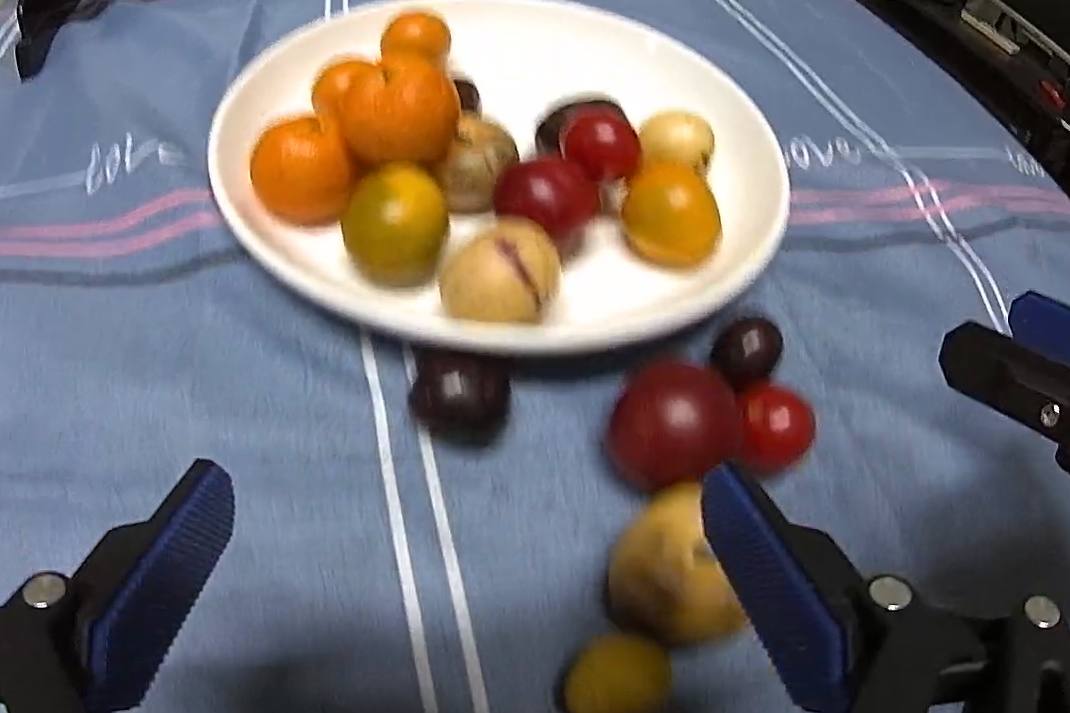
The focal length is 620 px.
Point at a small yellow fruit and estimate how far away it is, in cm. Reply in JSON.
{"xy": [616, 677], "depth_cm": 12.4}
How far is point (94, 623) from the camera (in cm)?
6.1
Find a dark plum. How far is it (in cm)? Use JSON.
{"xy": [459, 398], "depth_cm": 17.8}
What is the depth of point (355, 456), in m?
0.186
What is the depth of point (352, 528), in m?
0.170
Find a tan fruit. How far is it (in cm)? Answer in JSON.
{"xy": [665, 577], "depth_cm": 13.6}
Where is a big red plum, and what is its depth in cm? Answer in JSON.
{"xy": [670, 423], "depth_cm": 16.1}
